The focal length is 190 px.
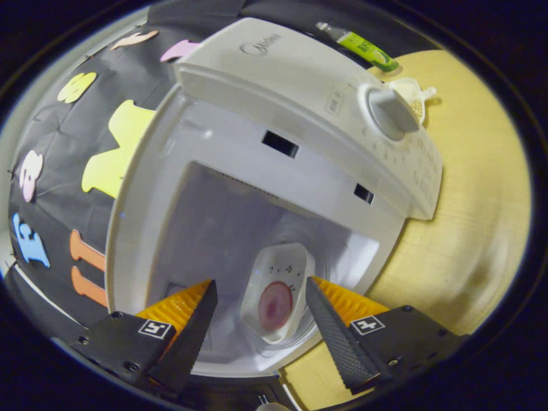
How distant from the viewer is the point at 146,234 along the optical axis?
0.275ft

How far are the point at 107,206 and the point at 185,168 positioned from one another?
0.494 metres

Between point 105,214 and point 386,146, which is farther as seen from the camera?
point 105,214

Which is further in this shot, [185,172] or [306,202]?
[306,202]

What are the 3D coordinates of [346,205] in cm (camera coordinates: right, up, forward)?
(5.6, 0.0, 13.3)

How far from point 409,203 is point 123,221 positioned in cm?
21.9

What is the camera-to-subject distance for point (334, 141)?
0.094m

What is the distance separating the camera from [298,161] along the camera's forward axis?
0.362 ft

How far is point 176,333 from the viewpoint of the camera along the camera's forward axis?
56mm

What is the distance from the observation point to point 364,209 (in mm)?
142

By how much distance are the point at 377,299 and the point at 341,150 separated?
0.200 m

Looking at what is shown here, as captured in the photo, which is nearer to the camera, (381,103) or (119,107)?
(381,103)

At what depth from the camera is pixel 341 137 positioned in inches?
3.46

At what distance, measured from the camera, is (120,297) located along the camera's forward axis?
0.079 meters

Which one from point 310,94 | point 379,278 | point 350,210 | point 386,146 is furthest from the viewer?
point 379,278

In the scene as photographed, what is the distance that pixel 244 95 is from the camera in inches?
2.80

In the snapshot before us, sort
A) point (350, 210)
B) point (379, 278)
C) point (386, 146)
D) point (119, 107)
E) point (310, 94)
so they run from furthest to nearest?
point (119, 107) > point (379, 278) > point (350, 210) > point (386, 146) > point (310, 94)

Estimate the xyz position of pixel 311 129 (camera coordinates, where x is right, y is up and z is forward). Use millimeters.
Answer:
(21, 46, 89)

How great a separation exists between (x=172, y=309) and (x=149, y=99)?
0.609 meters

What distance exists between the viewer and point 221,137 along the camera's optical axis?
9.0 centimetres

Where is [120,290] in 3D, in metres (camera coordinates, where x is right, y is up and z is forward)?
(-0.105, -0.068, 0.079)

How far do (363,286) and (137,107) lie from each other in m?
0.706

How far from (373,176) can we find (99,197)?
1.994ft
